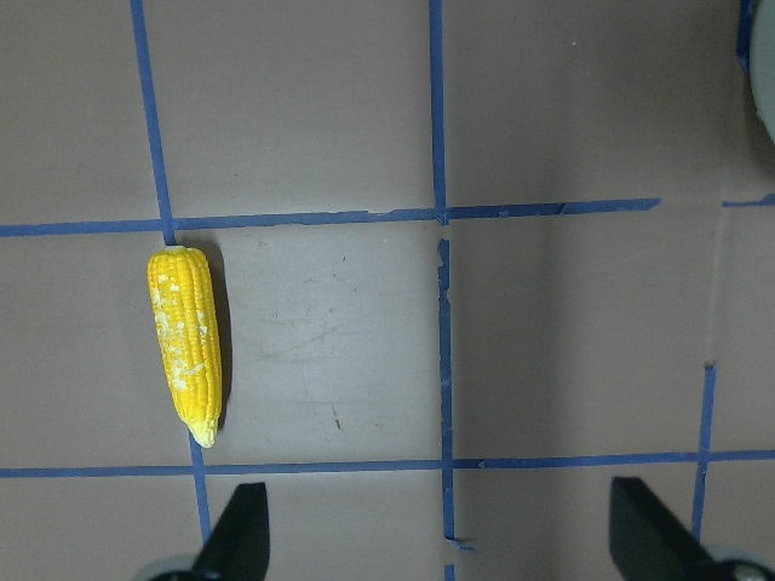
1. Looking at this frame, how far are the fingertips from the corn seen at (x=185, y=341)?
34.9 cm
